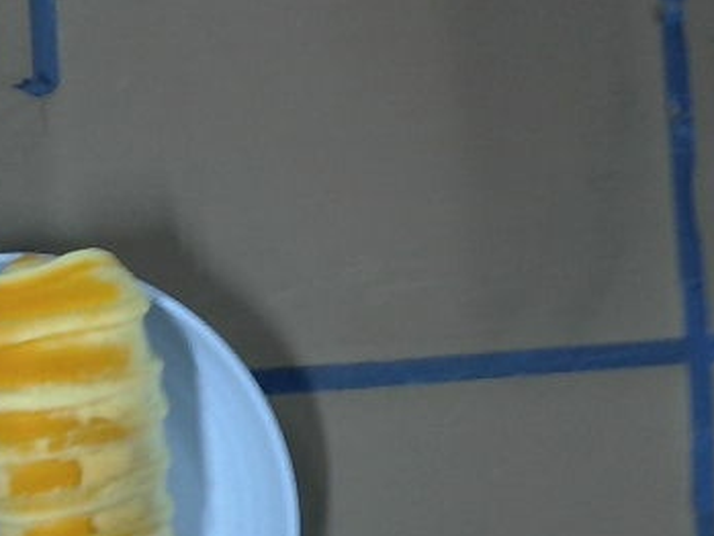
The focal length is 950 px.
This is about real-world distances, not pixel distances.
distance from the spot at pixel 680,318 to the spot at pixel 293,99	17.1 cm
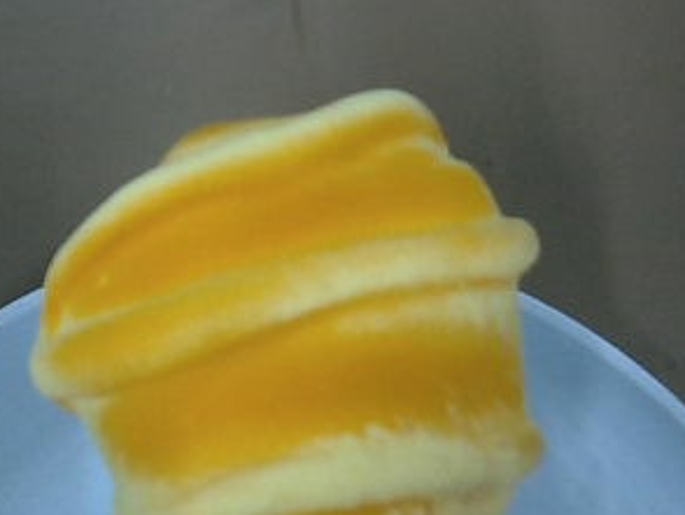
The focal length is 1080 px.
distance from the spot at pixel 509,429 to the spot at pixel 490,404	0.4 cm
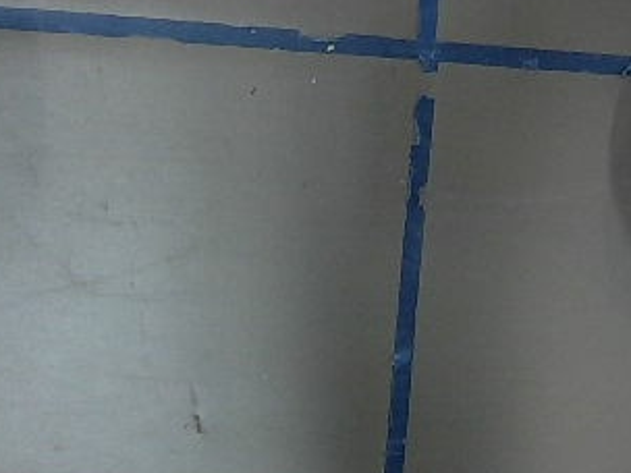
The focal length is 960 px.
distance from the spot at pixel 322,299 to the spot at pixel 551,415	13.9 cm
